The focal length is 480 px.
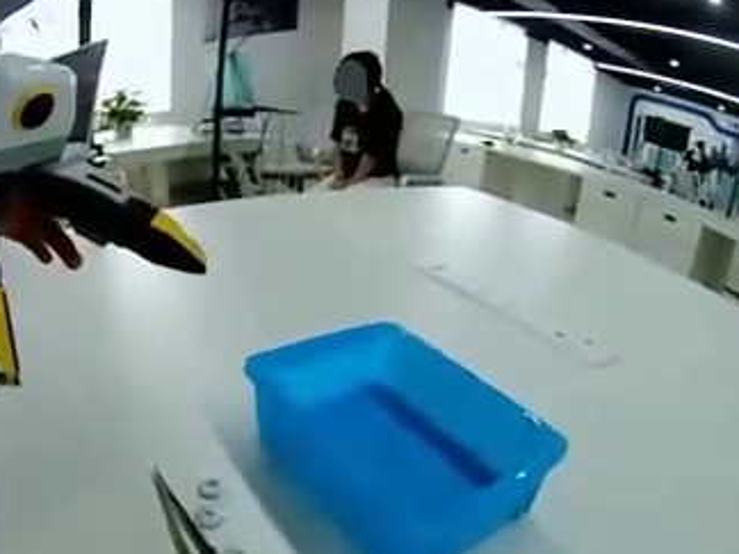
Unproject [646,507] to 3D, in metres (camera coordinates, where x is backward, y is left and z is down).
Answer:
(-0.262, -0.194, 0.143)

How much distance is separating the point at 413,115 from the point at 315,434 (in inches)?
97.29

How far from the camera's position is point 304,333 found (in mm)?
438

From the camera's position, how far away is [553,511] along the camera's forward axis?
0.256 metres

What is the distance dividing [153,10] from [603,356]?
4.004 m

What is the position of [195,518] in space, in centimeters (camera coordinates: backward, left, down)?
(-22.6, 9.6, 12.8)

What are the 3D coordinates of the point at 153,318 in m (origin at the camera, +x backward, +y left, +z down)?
(-0.447, 0.213, 0.034)

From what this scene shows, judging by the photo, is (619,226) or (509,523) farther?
(619,226)

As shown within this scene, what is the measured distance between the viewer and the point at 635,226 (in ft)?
7.523

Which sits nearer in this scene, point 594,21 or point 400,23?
point 400,23

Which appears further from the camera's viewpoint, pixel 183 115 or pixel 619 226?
pixel 183 115

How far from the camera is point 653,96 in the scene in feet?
17.823

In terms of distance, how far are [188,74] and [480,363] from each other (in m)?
3.828

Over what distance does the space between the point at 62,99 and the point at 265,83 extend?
4.168 meters

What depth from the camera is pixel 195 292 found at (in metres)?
0.508

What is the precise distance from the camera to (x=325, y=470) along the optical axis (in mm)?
232

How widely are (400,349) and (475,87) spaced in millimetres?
5113

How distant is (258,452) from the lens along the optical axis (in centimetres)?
28.3

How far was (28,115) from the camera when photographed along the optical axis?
20.6 cm

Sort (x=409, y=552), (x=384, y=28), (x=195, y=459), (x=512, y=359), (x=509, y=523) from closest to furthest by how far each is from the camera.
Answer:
1. (x=409, y=552)
2. (x=509, y=523)
3. (x=195, y=459)
4. (x=512, y=359)
5. (x=384, y=28)

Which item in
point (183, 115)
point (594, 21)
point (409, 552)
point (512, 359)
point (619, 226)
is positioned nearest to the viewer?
point (409, 552)

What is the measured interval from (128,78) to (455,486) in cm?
393.8

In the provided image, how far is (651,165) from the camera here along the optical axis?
162.55 inches
